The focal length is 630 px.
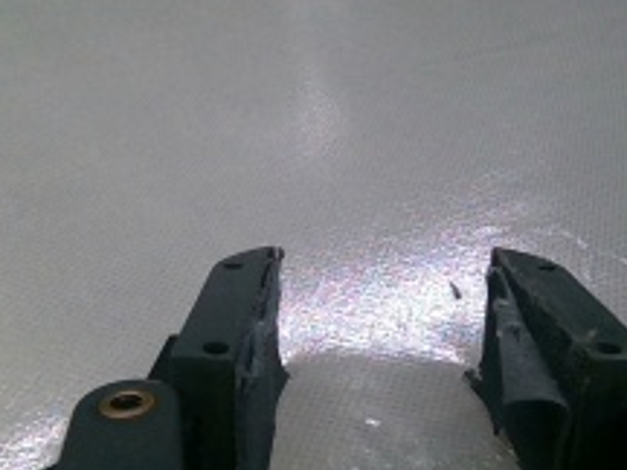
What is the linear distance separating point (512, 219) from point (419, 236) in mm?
30

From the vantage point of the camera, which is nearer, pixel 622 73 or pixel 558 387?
pixel 558 387

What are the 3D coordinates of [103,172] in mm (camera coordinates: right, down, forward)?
(-69, -20, 212)

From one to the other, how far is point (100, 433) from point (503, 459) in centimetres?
7.8

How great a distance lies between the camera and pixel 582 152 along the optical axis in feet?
0.711

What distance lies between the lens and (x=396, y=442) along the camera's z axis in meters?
0.121

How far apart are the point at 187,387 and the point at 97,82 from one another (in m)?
0.208

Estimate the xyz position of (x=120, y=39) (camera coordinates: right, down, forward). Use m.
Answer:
(-0.085, -0.086, 0.285)

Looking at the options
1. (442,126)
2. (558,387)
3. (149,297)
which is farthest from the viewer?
(442,126)

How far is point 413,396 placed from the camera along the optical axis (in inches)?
5.32

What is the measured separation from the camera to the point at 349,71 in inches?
10.29

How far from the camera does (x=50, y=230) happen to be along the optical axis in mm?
190

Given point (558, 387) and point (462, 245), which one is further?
point (462, 245)

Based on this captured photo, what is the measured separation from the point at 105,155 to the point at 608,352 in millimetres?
183

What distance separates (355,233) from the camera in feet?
0.615

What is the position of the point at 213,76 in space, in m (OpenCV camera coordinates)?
(-0.040, -0.064, 0.260)

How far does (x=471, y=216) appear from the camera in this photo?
19.2 centimetres

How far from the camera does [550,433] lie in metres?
0.085

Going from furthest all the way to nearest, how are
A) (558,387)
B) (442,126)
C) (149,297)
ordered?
(442,126) → (149,297) → (558,387)

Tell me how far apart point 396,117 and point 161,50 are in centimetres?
11.0

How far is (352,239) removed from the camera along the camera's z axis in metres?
0.186

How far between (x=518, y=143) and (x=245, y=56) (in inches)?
4.75

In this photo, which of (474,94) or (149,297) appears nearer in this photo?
(149,297)
